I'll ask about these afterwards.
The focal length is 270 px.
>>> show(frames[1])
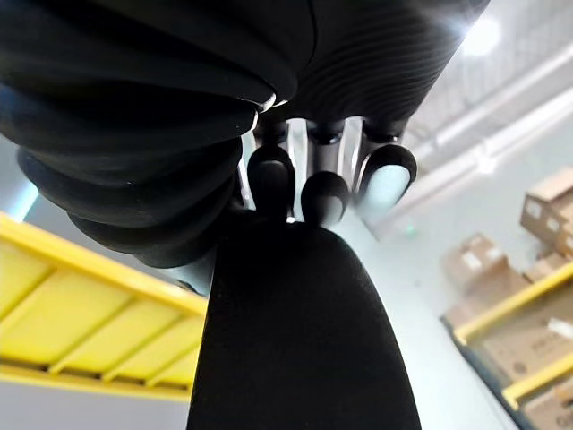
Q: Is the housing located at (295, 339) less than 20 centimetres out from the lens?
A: Yes
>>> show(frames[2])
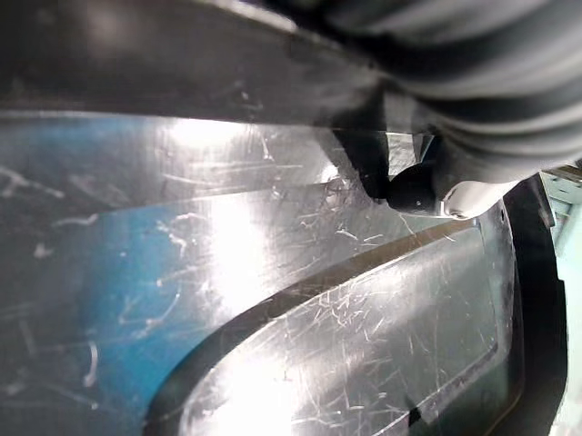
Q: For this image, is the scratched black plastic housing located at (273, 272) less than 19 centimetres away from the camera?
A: Yes
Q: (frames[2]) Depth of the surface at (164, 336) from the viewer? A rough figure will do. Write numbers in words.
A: Six centimetres
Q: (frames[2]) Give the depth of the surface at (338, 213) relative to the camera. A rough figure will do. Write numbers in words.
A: Nine centimetres
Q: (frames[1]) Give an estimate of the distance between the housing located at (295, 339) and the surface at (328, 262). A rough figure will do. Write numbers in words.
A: Three centimetres
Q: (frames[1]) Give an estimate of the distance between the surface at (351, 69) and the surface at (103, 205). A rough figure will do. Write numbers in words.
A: Seven centimetres
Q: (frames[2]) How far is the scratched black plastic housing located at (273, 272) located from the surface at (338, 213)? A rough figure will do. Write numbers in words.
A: Three centimetres
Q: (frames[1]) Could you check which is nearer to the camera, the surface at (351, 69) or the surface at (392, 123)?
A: The surface at (351, 69)
